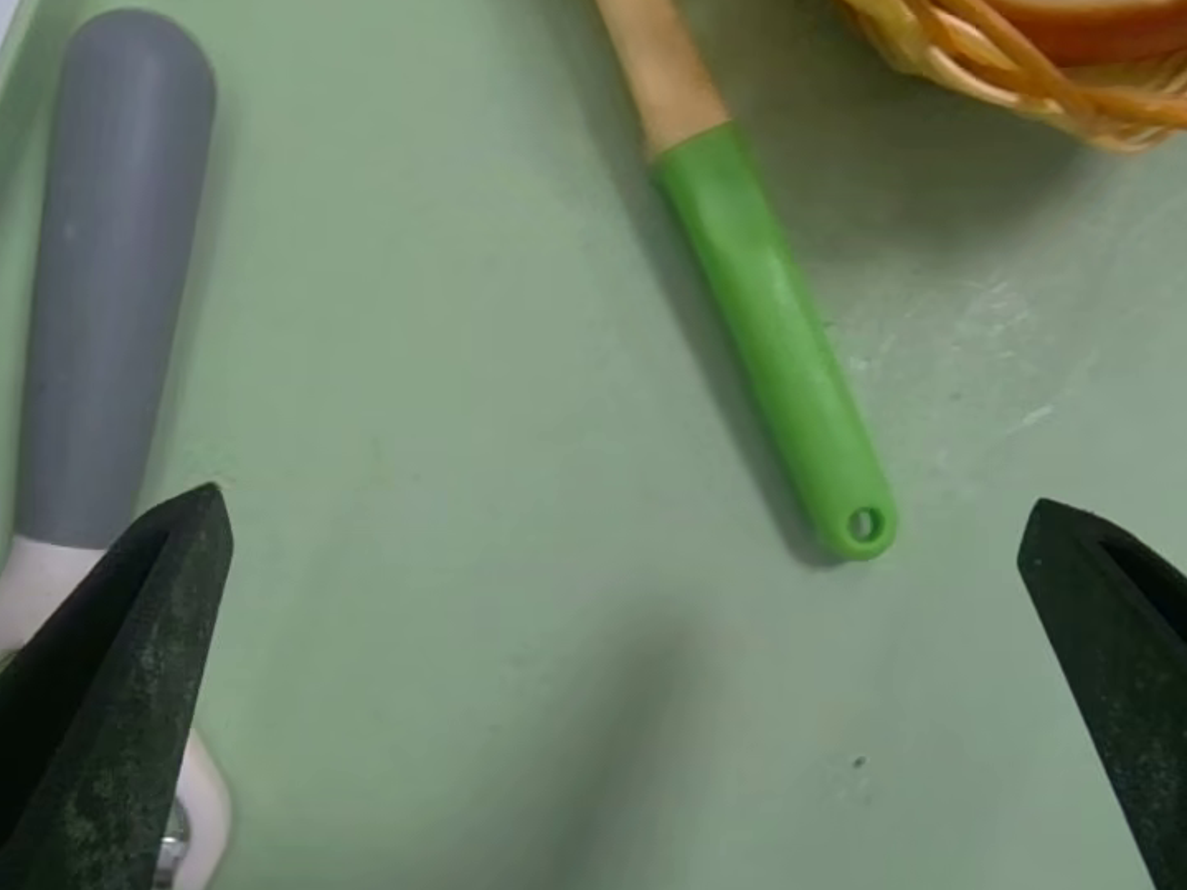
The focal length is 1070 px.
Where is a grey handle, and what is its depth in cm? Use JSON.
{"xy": [137, 83], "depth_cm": 16.4}
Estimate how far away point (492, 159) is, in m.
0.187
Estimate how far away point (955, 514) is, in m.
0.193
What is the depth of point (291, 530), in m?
0.188
